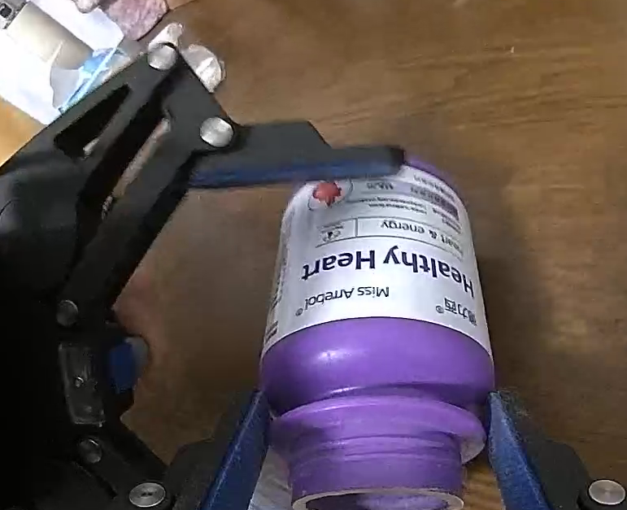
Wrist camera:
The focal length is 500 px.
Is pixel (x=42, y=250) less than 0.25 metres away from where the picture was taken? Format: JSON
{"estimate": true}
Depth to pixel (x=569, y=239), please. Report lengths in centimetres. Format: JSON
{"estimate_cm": 15.3}
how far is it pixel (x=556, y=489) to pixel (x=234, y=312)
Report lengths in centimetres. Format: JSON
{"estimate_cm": 18.9}
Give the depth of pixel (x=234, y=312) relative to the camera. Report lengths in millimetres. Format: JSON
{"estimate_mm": 245}
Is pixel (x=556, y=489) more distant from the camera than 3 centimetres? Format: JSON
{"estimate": true}
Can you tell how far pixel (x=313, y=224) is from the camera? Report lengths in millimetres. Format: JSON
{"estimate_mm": 137}
